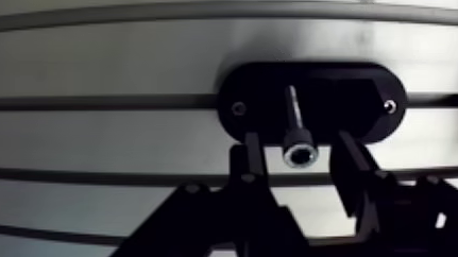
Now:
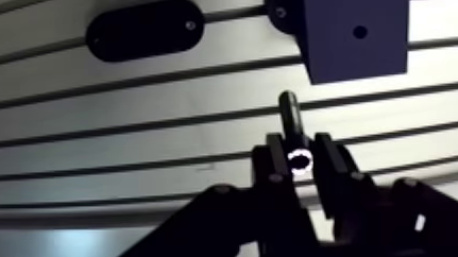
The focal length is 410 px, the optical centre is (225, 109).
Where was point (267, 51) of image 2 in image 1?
[454, 155]
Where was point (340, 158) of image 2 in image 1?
on the gripper
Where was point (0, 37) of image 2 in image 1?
[52, 67]
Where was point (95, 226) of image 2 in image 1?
out of view
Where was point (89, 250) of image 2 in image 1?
out of view
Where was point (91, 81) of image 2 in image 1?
[196, 168]
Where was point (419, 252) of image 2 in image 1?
on the gripper
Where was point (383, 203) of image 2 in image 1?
on the gripper
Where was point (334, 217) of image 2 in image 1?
on the gripper
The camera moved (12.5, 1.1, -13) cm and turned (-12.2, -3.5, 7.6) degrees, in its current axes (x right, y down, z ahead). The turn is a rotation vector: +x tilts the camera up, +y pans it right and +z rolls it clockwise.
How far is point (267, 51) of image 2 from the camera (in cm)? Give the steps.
Same point in image 1: (454, 155)
Lens distortion: too large to triangulate
Depth ~ 35.2 cm
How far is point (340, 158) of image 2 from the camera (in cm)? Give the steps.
Same point in image 1: it moves with the camera, so can't triangulate
Depth ~ 15.2 cm
